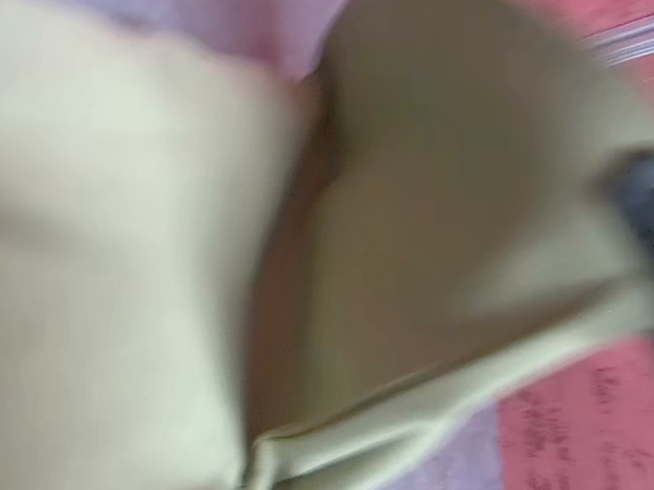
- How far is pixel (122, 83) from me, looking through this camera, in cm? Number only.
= 19.2
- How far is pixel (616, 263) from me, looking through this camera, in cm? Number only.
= 16.6
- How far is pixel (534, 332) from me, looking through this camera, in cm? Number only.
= 16.7
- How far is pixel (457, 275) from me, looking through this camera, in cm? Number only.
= 18.6
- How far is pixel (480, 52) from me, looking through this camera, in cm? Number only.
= 19.8
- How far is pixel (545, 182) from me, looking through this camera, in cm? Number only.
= 17.1
